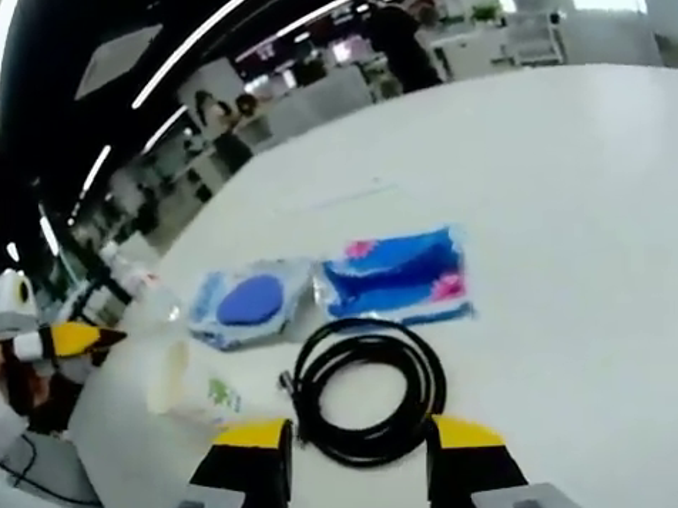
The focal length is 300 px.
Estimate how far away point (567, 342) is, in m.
0.167
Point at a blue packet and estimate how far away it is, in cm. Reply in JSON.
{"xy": [406, 279], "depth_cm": 26.2}
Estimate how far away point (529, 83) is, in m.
0.518
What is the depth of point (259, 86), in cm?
305.5
